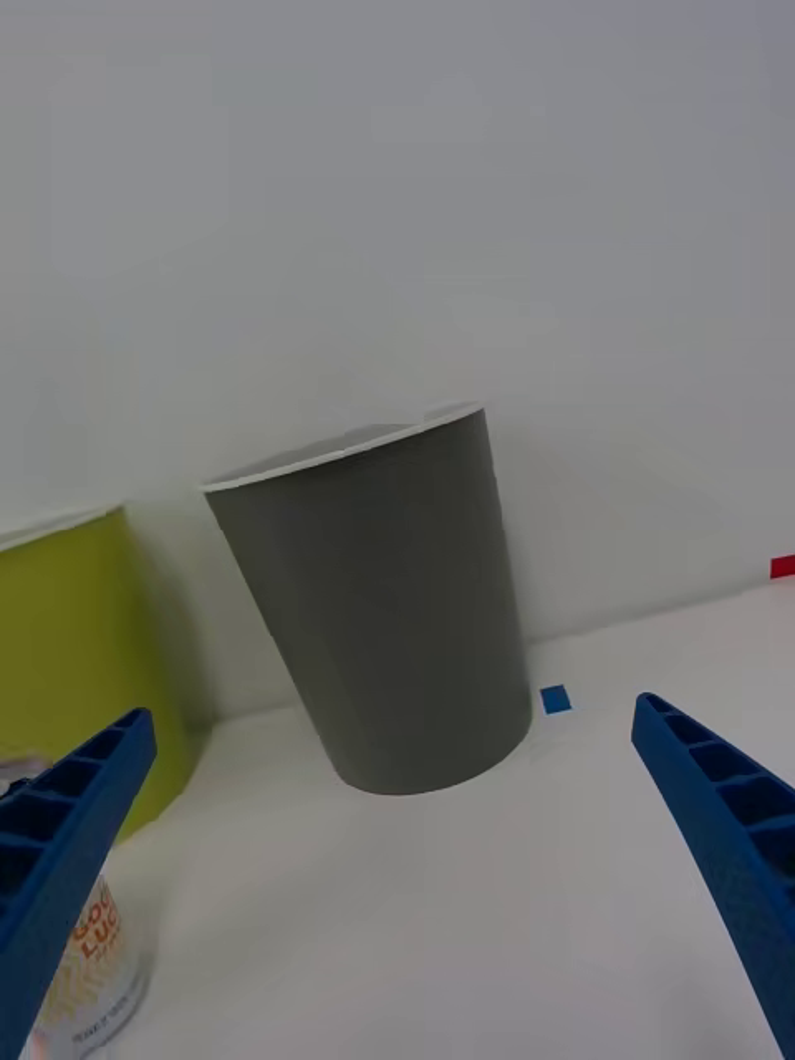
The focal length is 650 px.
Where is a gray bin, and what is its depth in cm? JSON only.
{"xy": [378, 600], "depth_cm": 38.1}
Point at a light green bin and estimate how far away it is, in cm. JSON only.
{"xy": [75, 646], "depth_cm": 44.1}
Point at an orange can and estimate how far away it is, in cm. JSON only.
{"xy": [93, 973], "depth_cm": 30.1}
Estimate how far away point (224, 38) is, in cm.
46.5
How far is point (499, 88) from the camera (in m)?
0.472
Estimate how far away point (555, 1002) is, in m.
0.265
